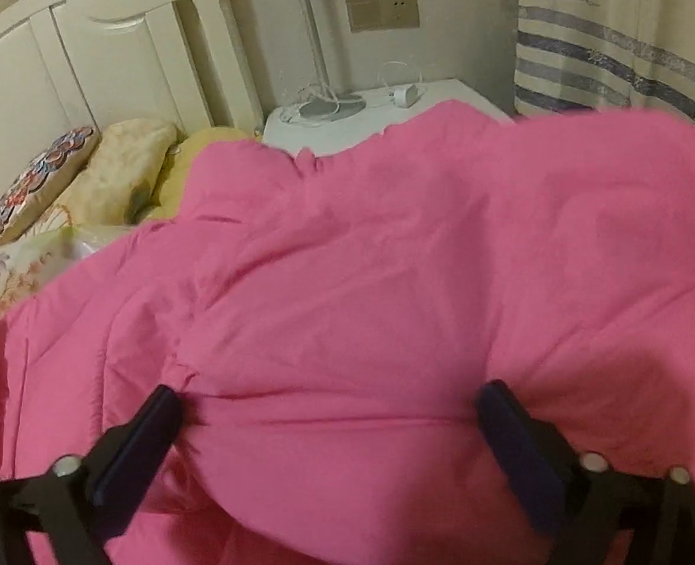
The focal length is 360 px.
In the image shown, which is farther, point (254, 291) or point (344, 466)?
point (254, 291)

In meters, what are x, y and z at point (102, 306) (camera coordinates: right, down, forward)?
(-0.140, 0.013, 0.175)

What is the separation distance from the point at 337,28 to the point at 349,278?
85.2 centimetres

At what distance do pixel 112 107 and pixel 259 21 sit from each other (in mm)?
438

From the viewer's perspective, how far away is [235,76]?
726 mm

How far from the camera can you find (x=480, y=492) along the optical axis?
0.272 feet

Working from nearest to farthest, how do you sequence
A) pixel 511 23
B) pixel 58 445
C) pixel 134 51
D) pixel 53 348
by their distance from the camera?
pixel 58 445 < pixel 53 348 < pixel 134 51 < pixel 511 23

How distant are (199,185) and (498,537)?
0.833 feet

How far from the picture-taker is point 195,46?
0.677m

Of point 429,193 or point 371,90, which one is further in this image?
point 371,90

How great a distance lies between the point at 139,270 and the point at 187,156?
63.5 cm

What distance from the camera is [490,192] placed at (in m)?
0.154

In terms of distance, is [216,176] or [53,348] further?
[216,176]

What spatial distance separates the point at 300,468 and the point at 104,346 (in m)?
0.129

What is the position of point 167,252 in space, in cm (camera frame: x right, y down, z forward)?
(-10.6, -1.8, 19.7)

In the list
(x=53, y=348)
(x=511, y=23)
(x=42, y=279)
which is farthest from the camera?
(x=511, y=23)

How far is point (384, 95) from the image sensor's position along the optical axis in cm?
77.7

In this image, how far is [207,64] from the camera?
715 mm

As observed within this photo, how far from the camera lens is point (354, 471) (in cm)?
9.0

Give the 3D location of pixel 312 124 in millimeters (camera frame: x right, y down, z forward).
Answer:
(-71, -335, 721)

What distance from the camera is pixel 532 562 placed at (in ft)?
0.222

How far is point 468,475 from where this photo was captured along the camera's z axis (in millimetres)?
87

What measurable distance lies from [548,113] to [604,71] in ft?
0.527
